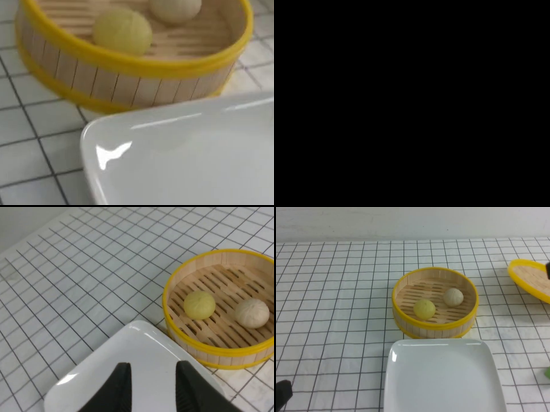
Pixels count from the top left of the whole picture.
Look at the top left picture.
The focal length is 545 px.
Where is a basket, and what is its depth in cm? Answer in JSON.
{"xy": [129, 66], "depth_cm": 44.8}
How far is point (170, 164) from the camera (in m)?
0.463
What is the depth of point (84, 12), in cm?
56.7
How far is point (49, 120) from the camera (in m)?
0.485
